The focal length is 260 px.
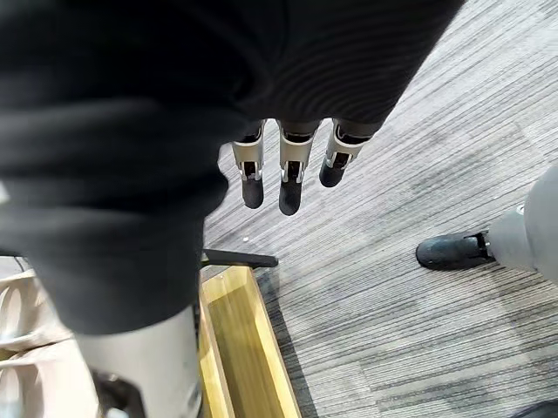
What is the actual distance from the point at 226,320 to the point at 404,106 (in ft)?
2.105

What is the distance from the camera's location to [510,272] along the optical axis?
1.498 ft

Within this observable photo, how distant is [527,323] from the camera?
434 mm

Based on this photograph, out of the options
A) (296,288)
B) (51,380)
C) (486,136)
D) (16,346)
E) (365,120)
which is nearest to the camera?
(365,120)

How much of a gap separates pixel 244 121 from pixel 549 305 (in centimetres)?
61.0

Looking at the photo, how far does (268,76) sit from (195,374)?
82mm

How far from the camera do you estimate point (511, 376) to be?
1.426 ft

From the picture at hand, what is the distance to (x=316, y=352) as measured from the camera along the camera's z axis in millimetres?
623

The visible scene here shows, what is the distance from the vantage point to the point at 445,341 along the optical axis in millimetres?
490

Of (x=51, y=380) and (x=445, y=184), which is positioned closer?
(x=51, y=380)

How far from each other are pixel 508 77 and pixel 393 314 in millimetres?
516

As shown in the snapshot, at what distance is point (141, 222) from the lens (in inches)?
1.95

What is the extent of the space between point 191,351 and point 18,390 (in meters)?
0.409

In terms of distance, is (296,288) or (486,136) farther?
(296,288)

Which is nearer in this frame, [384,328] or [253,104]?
[253,104]

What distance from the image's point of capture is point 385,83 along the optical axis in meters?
0.070

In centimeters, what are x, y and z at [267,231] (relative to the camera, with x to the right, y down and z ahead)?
(-1.0, 3.1, 75.1)

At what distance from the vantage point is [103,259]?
0.049m

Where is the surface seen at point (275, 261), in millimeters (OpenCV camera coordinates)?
(12, 109, 692)

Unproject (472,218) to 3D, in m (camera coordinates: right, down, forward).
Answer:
(0.381, -0.005, 0.495)

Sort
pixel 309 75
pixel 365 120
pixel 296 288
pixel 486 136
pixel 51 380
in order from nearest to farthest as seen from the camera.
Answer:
pixel 309 75 → pixel 365 120 → pixel 51 380 → pixel 486 136 → pixel 296 288

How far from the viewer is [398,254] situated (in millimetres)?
555

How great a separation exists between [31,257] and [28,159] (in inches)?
0.77
